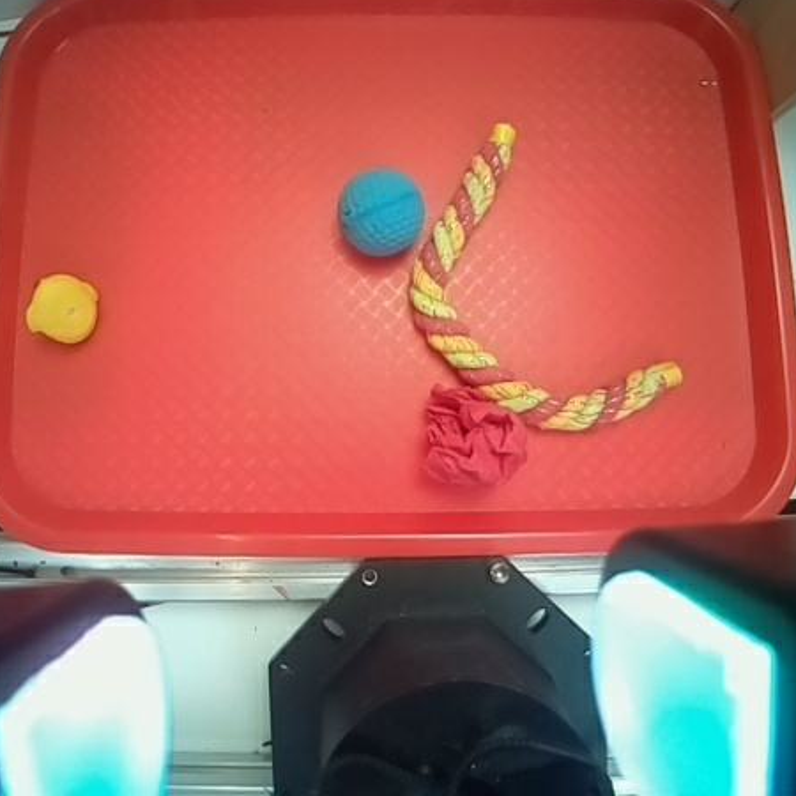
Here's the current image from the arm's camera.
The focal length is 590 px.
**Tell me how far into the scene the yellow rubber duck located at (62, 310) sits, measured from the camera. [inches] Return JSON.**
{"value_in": 10.5}

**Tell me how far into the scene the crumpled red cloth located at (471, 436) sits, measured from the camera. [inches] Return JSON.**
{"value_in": 9.8}

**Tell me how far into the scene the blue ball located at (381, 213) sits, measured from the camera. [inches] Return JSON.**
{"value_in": 10.1}

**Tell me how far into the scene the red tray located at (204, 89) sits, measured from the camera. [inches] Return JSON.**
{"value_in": 11.6}

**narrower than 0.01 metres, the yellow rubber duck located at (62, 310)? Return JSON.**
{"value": false}

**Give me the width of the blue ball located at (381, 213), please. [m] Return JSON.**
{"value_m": 0.039}

